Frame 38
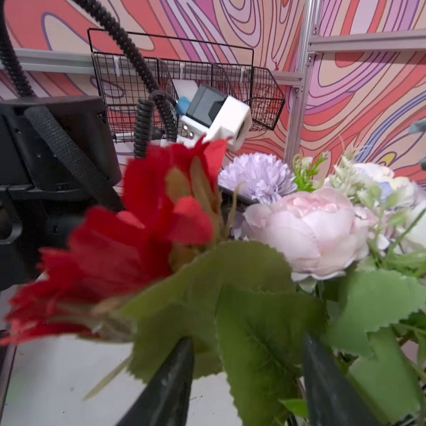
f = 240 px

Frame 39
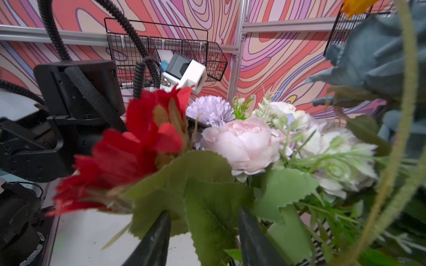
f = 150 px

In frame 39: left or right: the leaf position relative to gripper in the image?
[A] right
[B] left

A

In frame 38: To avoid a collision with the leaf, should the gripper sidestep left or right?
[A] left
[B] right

A

